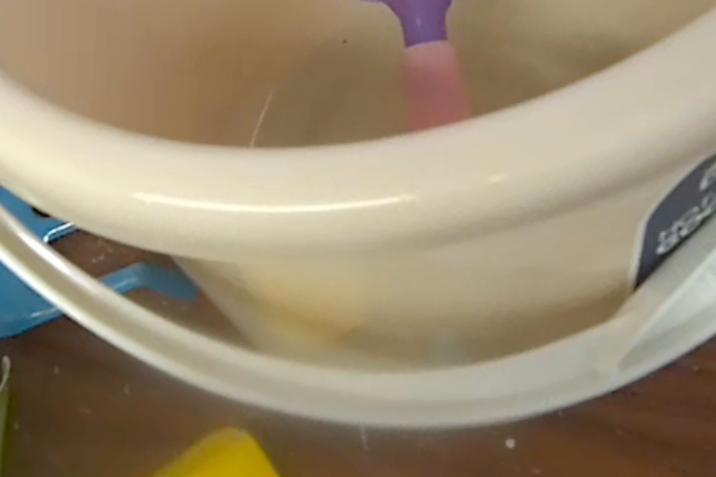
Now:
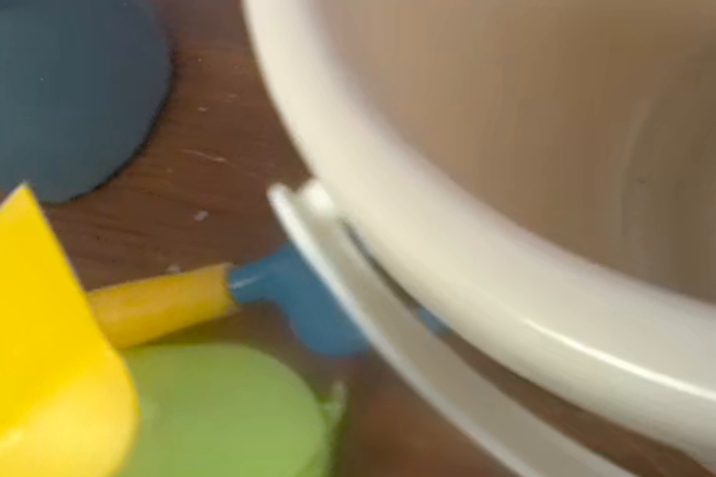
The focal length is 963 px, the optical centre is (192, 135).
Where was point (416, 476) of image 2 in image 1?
[85, 442]
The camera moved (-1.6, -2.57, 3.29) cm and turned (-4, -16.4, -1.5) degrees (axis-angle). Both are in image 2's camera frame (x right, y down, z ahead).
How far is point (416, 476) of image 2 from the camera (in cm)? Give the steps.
In image 1: (85, 442)
Lens distortion: small, but non-square pixels can throw off triangulation
Depth ~ 30.8 cm
